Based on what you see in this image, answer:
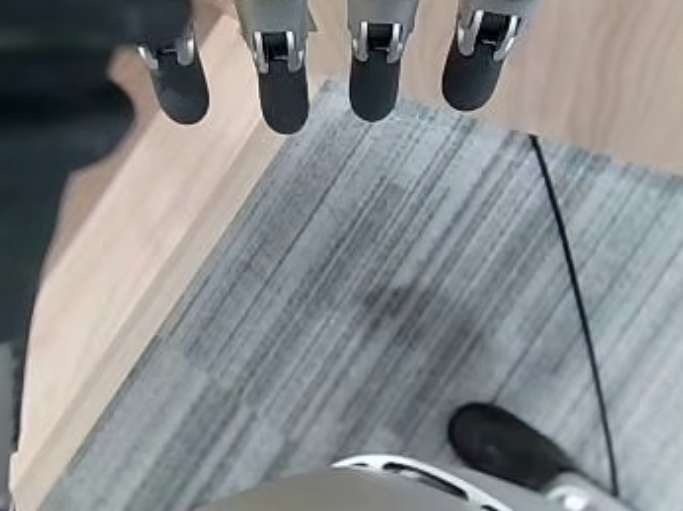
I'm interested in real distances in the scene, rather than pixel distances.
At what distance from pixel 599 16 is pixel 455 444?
1.277ft

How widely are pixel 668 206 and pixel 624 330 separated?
0.421 feet

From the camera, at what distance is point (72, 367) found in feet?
2.09

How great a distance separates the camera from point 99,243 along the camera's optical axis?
2.166ft

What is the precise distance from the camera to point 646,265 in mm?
629

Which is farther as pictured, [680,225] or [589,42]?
[680,225]

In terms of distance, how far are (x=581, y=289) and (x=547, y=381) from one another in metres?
0.10

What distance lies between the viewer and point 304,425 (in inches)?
25.50

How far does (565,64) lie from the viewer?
19.23 inches

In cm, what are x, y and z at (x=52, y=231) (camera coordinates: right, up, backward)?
(-3.5, 0.3, -7.0)

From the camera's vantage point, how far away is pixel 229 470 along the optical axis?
0.65 m

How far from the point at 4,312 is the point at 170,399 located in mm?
651

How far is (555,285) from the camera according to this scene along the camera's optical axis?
25.11 inches

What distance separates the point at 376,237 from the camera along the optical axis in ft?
2.24

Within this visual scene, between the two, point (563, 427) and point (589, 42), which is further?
point (563, 427)

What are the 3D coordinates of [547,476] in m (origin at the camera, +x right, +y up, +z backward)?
(0.186, -0.202, -0.596)

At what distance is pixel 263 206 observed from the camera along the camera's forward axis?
28.17 inches

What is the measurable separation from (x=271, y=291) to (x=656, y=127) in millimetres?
390

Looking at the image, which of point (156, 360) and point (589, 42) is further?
point (156, 360)

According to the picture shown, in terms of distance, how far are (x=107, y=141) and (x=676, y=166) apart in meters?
0.59

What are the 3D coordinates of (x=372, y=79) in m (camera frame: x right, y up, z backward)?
(0.008, 0.047, -0.167)
